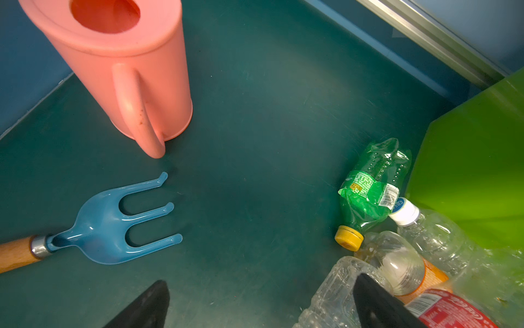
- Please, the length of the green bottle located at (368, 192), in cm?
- 15 cm
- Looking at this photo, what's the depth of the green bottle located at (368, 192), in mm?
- 243 mm
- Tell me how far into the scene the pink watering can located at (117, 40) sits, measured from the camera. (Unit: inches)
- 5 in
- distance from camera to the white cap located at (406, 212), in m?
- 0.24 m
